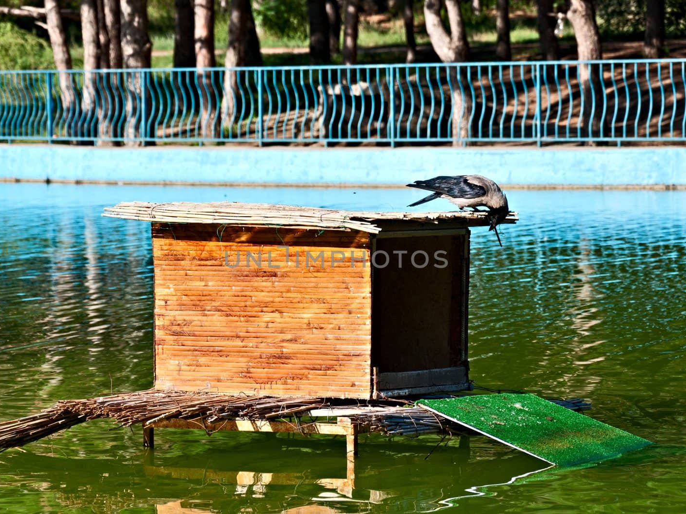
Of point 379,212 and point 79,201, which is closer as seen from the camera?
point 379,212

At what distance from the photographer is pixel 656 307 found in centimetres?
1884

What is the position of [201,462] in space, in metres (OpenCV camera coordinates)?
(-0.69, 1.01, 11.72)

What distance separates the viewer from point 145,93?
42738mm

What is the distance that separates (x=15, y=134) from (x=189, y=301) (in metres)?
36.5

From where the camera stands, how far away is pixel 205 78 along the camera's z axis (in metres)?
43.1

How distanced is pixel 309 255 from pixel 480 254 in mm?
13232

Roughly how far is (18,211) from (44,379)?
1930 centimetres

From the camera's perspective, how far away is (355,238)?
36.9ft

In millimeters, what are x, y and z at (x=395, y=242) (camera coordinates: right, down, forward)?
(279, -74, 12696)

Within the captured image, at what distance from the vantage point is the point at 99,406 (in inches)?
451

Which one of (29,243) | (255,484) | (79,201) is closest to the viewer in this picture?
(255,484)

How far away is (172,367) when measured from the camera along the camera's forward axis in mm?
11935

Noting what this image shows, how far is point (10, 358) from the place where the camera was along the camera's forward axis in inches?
631

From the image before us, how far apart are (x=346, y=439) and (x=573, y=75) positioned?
175 feet

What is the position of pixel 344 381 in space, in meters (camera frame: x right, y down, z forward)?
(0.01, 0.59, 11.40)

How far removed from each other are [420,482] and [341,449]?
1.07 m

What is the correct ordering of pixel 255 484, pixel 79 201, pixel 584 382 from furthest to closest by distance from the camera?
pixel 79 201
pixel 584 382
pixel 255 484

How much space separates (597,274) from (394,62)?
56157 millimetres

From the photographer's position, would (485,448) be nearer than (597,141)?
Yes

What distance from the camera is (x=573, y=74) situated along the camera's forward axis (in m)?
64.3

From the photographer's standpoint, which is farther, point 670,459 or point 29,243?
point 29,243

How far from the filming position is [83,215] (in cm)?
3258
